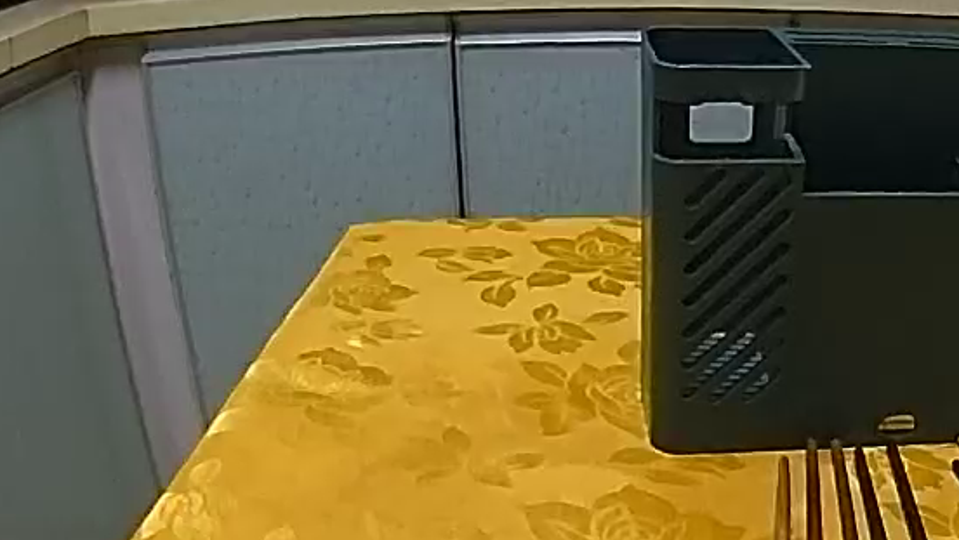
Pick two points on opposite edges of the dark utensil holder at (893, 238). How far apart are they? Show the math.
True size ≈ 16.7 cm
Edges: (895, 37), (895, 438)
Size in the image = 438 - 37 = 401 px
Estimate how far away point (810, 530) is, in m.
0.39
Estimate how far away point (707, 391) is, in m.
0.43
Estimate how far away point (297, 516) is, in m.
0.40
